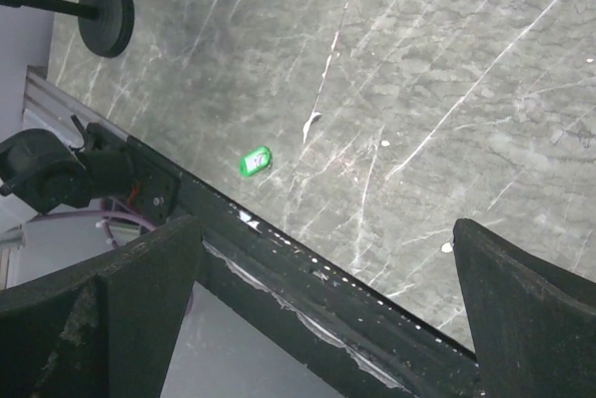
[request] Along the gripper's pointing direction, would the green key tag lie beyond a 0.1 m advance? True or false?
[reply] true
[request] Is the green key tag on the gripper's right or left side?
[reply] left
